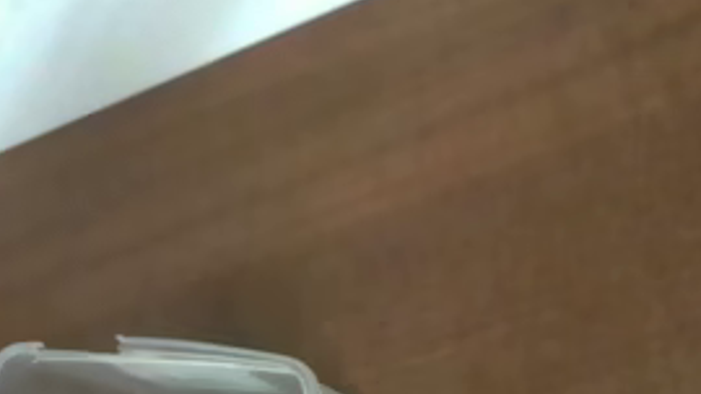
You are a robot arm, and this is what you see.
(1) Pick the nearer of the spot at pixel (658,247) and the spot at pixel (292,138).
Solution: The spot at pixel (658,247).
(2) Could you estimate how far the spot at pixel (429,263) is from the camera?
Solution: 0.471m.
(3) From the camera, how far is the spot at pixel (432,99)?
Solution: 0.507m.
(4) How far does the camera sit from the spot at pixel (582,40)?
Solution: 0.480m.
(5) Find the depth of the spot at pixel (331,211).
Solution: 0.509m.
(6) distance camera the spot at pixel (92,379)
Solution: 0.464m.
